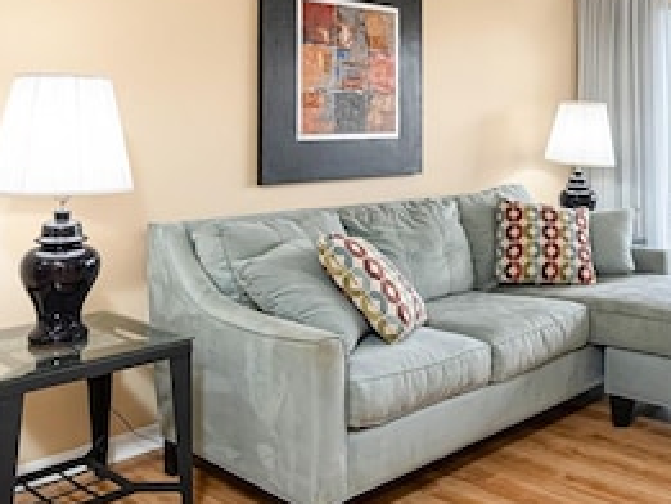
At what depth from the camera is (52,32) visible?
3031mm

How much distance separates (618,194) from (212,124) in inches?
104

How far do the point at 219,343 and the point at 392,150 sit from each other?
61.5 inches

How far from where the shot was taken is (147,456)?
335 cm

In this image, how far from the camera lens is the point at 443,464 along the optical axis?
121 inches

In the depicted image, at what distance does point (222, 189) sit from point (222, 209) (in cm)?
8

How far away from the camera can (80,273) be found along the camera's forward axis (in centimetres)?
272

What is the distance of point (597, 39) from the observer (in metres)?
4.89

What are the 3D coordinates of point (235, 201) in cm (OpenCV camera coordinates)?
(-38, -21, 355)

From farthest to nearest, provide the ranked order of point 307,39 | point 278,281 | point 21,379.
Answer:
point 307,39
point 278,281
point 21,379

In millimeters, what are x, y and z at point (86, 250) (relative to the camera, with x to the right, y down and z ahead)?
(-726, -9, 2750)

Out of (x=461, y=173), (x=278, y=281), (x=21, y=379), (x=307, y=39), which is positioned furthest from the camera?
(x=461, y=173)

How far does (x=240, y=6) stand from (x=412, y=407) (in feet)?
5.95

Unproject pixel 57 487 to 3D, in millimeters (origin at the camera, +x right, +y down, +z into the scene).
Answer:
(-889, 781, 3081)

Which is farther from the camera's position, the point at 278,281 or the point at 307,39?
the point at 307,39

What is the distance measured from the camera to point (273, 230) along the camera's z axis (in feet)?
10.6

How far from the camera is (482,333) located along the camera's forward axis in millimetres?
2956

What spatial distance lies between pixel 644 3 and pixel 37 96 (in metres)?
3.51

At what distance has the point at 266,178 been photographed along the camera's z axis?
11.8 ft

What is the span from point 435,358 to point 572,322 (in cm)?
79

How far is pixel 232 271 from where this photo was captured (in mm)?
3093

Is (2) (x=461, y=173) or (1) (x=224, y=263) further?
(2) (x=461, y=173)

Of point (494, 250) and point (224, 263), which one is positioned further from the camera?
point (494, 250)
